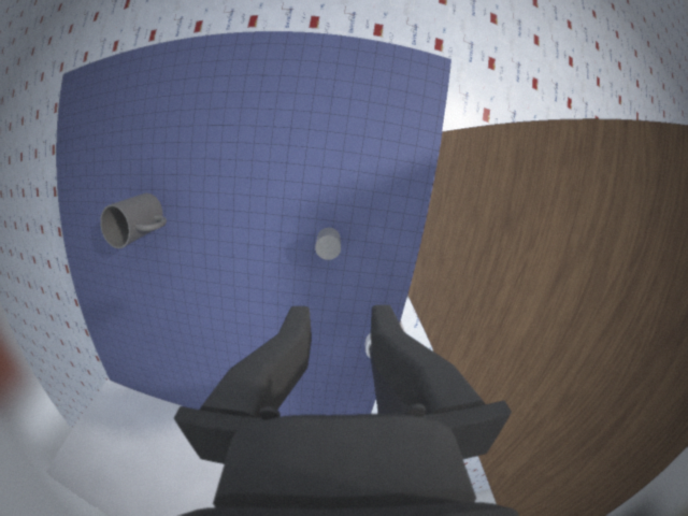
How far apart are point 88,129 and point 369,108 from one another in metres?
0.576

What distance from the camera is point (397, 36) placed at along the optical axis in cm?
103.2

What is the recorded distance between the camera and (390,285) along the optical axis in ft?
1.639

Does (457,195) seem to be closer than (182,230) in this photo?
No

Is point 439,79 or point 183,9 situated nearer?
point 439,79

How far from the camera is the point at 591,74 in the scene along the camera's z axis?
1.020 metres

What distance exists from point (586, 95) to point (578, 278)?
1.738 m

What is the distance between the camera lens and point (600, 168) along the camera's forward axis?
0.358m

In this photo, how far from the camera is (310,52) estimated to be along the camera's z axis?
0.346m

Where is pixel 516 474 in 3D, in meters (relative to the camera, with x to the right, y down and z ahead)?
(0.427, 0.536, 0.432)

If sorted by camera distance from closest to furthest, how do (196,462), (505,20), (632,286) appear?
1. (632,286)
2. (196,462)
3. (505,20)

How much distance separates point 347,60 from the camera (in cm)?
35.4

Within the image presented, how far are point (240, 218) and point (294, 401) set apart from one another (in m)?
0.462

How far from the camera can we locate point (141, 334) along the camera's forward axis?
0.534 m

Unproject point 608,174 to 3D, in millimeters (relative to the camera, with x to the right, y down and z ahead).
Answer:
(514, -162, 337)

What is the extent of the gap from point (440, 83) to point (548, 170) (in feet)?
1.268

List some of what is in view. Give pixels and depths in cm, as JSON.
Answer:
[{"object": "mug", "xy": [135, 217], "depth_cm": 35.2}, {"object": "cylinder", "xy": [328, 243], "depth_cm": 41.7}]

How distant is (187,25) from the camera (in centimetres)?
92.9
